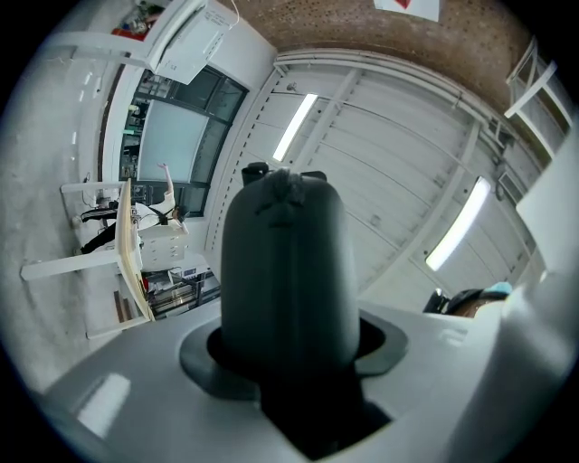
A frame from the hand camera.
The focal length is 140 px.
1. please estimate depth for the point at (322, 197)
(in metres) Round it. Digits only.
0.09
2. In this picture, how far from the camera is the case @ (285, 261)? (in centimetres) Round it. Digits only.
8
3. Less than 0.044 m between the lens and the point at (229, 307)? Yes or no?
no
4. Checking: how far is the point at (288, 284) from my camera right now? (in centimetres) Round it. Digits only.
7
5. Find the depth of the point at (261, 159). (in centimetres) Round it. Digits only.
260
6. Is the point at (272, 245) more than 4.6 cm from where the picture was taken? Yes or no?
yes
